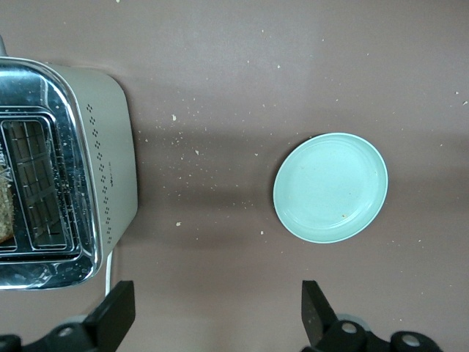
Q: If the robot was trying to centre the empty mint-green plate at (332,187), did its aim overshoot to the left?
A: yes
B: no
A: A
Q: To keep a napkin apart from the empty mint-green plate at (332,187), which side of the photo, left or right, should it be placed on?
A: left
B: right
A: A
